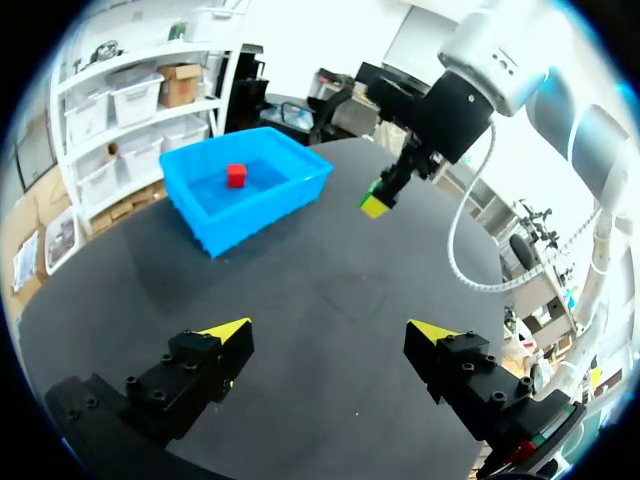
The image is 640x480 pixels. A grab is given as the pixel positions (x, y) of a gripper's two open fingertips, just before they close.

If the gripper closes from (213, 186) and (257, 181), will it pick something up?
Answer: Yes

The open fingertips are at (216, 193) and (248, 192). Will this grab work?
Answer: No

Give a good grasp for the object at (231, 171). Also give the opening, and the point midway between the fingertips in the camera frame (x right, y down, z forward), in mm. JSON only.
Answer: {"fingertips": [[220, 181], [250, 181]], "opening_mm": 52, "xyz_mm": [-157, -106, 318]}

